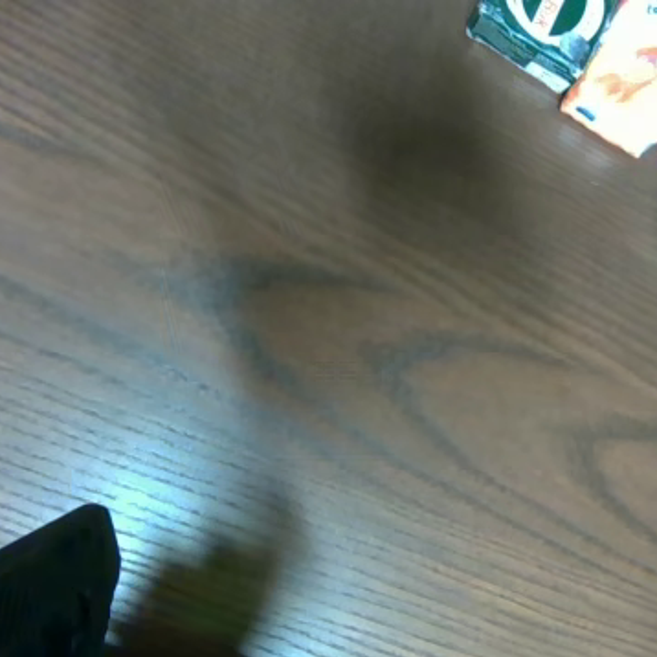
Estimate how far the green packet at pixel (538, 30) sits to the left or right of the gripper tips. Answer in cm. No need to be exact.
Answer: Just about 7 centimeters to the right.
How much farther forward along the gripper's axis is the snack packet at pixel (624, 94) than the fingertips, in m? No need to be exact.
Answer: 0.25 meters ahead.
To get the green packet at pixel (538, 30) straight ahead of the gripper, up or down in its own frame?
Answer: Move the gripper up.
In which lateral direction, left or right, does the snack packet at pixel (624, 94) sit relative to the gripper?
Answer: That's right.
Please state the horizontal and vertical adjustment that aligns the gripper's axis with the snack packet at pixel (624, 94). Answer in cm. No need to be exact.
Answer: The gripper should go 12 centimeters to the right and 5 centimeters up.
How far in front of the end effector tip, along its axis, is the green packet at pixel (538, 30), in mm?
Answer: About 254 millimeters, forward only.
